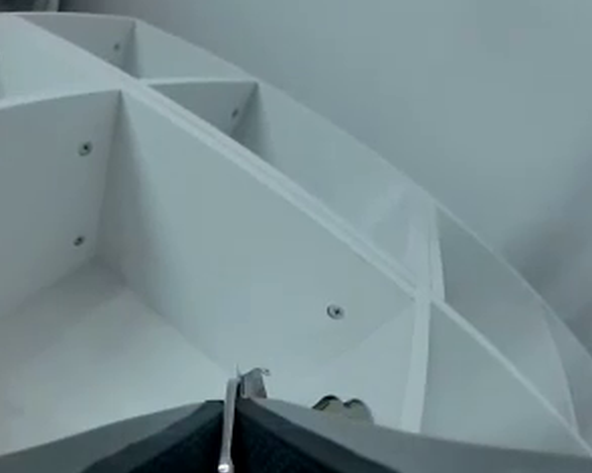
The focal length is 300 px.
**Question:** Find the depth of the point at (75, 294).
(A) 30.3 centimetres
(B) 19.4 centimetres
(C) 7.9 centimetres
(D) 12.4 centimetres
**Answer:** (A)

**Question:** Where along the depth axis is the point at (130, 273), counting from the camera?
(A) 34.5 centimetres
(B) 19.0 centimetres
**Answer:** (A)

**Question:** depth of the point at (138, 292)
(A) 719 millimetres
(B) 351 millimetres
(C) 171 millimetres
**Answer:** (B)

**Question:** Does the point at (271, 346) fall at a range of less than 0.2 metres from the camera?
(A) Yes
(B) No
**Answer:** (B)

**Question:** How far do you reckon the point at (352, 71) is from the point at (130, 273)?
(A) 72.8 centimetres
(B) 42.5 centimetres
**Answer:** (A)

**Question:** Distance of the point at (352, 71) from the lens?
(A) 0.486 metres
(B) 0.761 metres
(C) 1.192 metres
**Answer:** (B)

